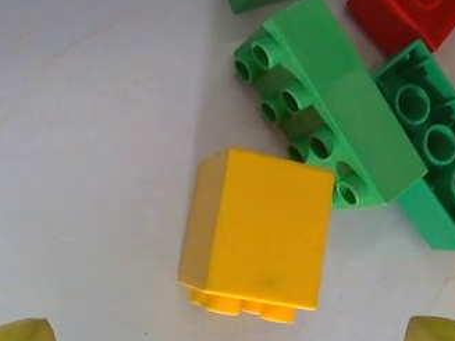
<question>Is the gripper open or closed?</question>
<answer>Open</answer>
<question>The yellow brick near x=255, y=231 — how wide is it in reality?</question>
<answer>The width across the yellow brick near x=255, y=231 works out to 41 mm.</answer>
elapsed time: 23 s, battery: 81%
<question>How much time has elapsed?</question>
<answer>23 s</answer>
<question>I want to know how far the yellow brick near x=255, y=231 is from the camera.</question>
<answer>The yellow brick near x=255, y=231 appears at a camera distance of 143 mm.</answer>
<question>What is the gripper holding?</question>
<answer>Nothing</answer>
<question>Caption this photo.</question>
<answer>Toy building bricks on a pale surface</answer>
